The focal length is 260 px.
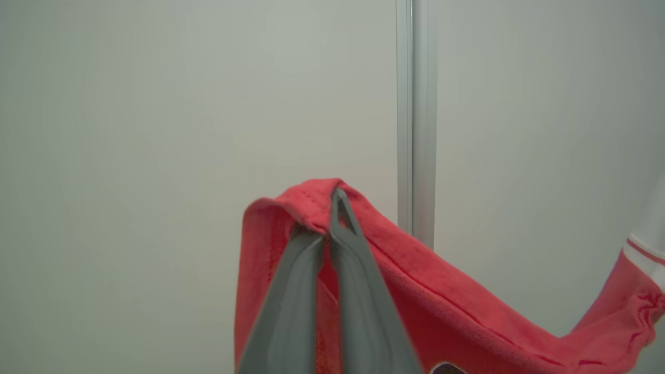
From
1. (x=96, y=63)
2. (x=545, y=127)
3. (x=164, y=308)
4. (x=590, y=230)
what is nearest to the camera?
(x=96, y=63)

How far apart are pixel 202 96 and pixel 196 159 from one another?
0.272 ft

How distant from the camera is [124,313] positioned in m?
0.329

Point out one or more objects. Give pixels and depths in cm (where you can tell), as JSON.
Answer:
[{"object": "garment", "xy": [441, 306]}, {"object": "upright metal post", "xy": [415, 119], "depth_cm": 41.1}, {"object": "pale wall", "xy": [156, 129], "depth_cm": 32.0}]

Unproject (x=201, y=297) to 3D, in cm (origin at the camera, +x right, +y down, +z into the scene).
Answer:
(-18.0, 16.4, 35.0)

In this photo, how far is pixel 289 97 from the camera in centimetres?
35.5

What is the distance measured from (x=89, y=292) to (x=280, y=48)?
0.409 metres

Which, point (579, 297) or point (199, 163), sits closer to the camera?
point (199, 163)

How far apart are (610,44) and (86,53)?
0.911 meters

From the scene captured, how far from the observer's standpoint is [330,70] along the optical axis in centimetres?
36.5

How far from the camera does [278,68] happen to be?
0.348 meters

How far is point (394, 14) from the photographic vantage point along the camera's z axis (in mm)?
380

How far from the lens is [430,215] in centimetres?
43.1

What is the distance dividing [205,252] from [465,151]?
1.434 feet

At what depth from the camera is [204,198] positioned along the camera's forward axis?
34.1 cm

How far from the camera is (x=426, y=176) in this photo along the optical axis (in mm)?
424

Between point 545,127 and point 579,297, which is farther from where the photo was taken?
point 579,297

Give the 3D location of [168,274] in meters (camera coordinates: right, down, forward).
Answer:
(-0.219, 0.127, 0.338)
